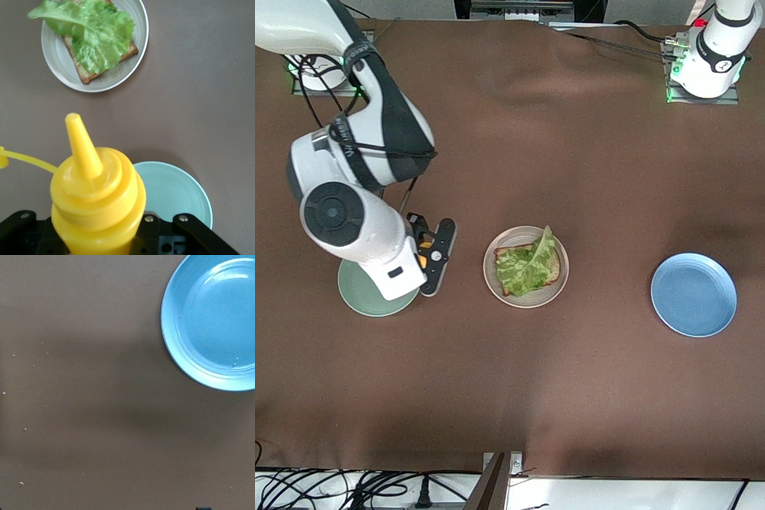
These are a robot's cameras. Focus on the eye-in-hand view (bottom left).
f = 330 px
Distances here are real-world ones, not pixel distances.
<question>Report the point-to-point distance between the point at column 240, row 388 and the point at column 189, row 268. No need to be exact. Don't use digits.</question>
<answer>seventeen centimetres</answer>
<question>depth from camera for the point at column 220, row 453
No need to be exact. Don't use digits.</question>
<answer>forty-nine centimetres</answer>
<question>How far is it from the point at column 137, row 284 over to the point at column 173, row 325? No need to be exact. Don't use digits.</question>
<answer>seven centimetres</answer>
